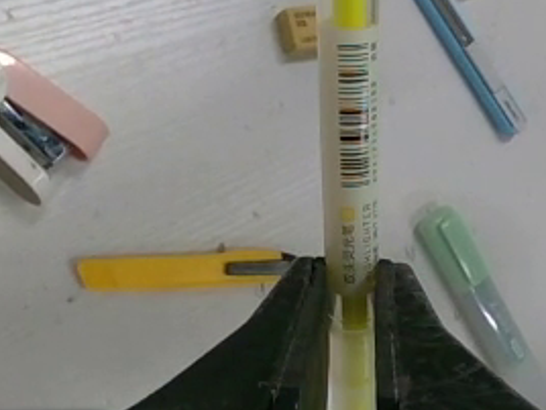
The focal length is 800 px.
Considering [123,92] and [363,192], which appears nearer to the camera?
[363,192]

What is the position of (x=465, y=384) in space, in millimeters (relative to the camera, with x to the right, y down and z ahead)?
(21, 19, 85)

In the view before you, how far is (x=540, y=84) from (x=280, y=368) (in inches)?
17.35

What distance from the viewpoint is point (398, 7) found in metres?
0.445

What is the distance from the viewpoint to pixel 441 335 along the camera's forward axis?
10.2 centimetres

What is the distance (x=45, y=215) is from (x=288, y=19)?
0.494 feet

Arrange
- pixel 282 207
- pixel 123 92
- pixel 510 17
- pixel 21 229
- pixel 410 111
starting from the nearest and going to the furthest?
1. pixel 21 229
2. pixel 123 92
3. pixel 282 207
4. pixel 410 111
5. pixel 510 17

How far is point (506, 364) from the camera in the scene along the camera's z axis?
445 millimetres

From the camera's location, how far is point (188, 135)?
382mm

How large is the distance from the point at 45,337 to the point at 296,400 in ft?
0.917

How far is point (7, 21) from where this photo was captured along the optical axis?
0.352m

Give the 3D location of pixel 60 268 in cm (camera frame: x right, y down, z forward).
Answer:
(-8.8, 2.6, 35.0)

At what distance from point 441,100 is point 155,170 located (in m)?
0.174

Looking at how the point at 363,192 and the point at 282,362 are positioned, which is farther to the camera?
the point at 363,192

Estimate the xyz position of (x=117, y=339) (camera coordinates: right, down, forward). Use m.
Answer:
(-0.066, 0.058, 0.357)

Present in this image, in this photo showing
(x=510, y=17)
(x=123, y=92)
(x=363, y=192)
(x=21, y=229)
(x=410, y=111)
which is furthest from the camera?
(x=510, y=17)

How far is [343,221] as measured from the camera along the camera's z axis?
13.2 cm

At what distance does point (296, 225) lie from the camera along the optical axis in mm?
402

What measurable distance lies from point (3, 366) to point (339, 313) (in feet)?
0.783

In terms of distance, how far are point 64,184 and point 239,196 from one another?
0.081 m

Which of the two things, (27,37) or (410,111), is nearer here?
(27,37)

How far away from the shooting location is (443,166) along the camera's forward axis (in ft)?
1.465

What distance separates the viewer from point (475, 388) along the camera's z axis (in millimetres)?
84
